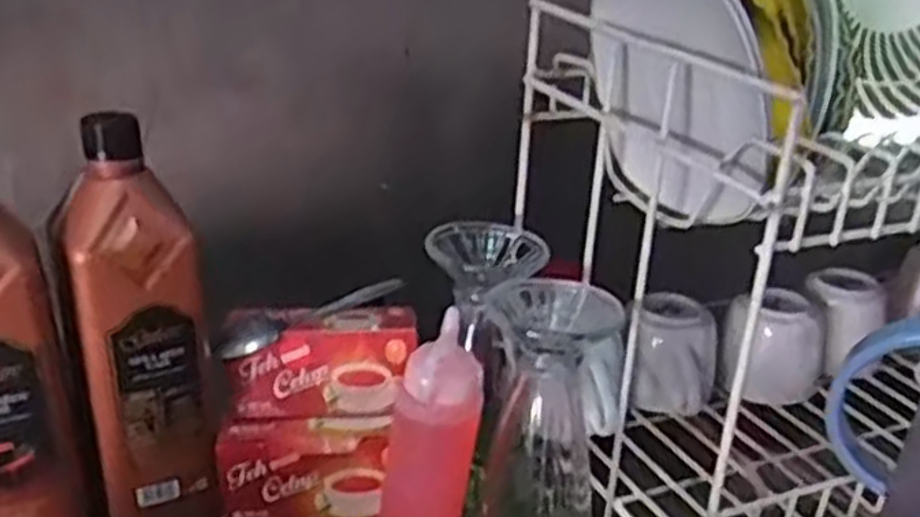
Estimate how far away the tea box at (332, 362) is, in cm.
62.2
